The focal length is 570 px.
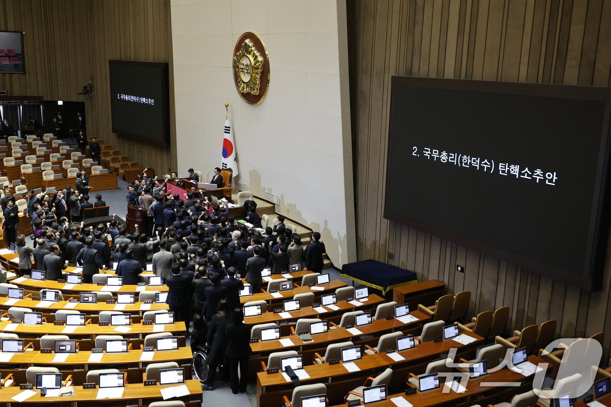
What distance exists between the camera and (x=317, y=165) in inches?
499

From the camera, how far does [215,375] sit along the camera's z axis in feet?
25.0

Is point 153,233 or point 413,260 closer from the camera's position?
point 413,260

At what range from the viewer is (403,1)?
10.6m

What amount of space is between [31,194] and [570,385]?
13.7 meters

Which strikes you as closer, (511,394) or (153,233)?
(511,394)

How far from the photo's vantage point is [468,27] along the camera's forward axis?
9.37 metres

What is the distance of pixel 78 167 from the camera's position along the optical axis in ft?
63.3

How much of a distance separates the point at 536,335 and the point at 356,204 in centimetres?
511

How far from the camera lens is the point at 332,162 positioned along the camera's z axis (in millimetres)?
12164

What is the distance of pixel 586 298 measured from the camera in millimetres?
8062

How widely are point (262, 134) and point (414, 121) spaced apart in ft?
17.0

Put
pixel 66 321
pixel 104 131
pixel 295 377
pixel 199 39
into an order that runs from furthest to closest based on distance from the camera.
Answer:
pixel 104 131 → pixel 199 39 → pixel 66 321 → pixel 295 377

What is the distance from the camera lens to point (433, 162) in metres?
10.0

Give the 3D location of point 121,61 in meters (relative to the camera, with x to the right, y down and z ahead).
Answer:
(-6.51, -5.05, 20.16)

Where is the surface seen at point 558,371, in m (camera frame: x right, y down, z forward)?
(3.24, 2.14, 7.27)

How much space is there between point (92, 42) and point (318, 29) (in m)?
14.1

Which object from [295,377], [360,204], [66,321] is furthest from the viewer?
[360,204]

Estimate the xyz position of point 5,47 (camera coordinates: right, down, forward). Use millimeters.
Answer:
(-11811, -6142, 22406)

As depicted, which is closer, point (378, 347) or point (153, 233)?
point (378, 347)

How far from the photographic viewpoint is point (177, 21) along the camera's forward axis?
17.0m

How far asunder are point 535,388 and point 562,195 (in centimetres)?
284

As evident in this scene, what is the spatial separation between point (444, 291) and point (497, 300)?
1.16m
